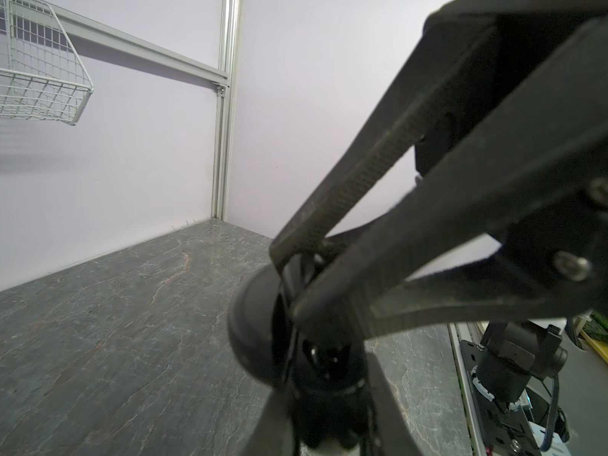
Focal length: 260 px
the spot at <451, 22> depth (from camera): 6.4 cm.
the spot at <128, 281> z distance from camera: 50.0 cm.
the spot at <255, 442> depth estimate: 5.7 cm.
the spot at <492, 441> depth: 31.2 cm.
the spot at <392, 27> z distance from camera: 58.4 cm.
estimated depth of the spot at <328, 401>: 6.0 cm.
the spot at <81, 321> z-depth: 40.5 cm.
